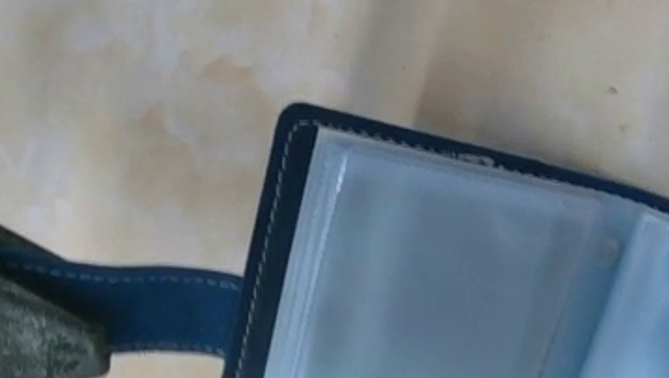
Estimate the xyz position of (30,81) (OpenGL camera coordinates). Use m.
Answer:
(-0.107, 0.037, -0.302)

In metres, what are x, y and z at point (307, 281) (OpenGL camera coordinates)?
(-0.006, -0.020, -0.170)

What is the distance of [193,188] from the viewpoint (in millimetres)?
257

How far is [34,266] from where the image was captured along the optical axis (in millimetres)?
165

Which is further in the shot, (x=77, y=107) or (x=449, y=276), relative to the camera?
(x=77, y=107)

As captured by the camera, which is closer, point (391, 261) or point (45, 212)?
point (391, 261)

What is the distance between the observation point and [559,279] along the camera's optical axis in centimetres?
16.9

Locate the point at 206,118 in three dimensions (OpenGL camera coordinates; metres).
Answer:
(-0.038, 0.020, -0.252)

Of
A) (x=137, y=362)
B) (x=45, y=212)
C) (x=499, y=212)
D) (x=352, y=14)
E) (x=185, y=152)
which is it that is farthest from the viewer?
(x=45, y=212)

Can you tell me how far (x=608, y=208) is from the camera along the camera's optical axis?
168 millimetres

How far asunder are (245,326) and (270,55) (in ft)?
0.300

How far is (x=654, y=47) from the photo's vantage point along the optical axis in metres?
0.173

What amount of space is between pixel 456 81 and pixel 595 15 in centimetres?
3.7

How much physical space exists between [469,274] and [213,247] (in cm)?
10.7

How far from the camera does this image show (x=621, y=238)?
170 mm

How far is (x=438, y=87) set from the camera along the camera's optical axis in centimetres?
20.5

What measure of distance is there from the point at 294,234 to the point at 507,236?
0.145 feet

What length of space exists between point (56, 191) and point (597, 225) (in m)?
0.202

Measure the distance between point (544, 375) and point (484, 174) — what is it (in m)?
0.047

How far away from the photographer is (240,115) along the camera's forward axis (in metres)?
0.244

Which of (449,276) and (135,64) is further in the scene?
(135,64)

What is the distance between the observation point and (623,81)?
177mm

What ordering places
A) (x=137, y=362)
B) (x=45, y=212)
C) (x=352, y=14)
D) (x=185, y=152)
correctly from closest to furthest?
(x=352, y=14) < (x=185, y=152) < (x=137, y=362) < (x=45, y=212)
